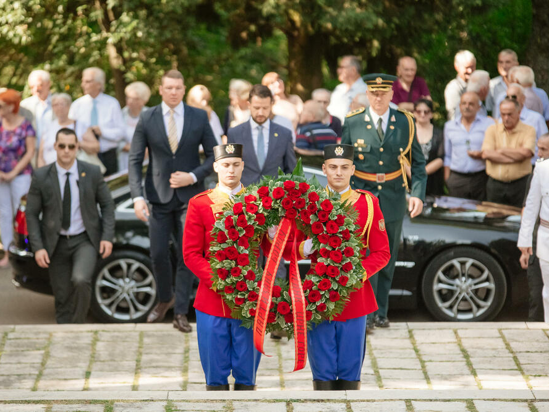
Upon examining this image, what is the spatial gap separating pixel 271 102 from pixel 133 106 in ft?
24.9

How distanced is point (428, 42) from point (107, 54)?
5817mm

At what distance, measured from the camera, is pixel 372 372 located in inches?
540

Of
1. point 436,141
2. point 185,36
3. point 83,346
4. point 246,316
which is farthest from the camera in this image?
point 185,36

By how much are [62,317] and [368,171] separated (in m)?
3.21

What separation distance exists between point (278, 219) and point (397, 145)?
4270 millimetres

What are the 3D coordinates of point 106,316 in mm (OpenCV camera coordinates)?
(-1651, 1082, 17155)

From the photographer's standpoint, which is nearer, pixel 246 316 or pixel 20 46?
pixel 246 316

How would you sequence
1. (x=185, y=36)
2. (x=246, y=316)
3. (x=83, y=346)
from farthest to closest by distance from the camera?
(x=185, y=36) > (x=83, y=346) > (x=246, y=316)

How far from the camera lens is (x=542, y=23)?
2666cm

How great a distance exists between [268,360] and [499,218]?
13.9 feet

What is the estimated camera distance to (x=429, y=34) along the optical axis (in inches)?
1149

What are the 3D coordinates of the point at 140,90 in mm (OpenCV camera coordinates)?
(-1772, -1519, 23058)

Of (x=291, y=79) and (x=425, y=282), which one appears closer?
(x=425, y=282)

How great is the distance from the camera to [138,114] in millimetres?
23279

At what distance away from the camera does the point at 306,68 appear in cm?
3146

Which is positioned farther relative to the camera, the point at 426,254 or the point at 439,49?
the point at 439,49

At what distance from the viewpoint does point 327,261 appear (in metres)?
10.9

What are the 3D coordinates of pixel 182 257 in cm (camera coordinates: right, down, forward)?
(-85, 47, 1601)

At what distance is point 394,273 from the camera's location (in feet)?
56.3

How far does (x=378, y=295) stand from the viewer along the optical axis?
609 inches

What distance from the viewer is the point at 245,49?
3521 centimetres

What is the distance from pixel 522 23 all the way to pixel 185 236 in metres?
18.0
